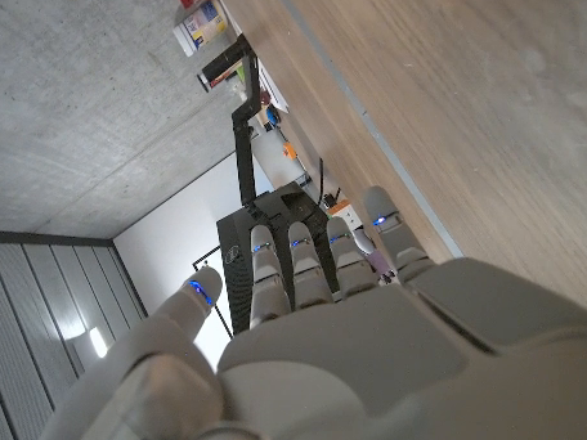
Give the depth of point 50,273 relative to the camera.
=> The camera is 5.0 feet from point 50,273.
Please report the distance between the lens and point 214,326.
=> I'd estimate 6.8 feet.
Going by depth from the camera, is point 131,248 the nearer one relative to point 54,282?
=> no
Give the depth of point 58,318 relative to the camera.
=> Depth: 4.6 feet.
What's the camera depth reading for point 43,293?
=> Close to 4.6 feet.
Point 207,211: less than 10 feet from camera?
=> yes
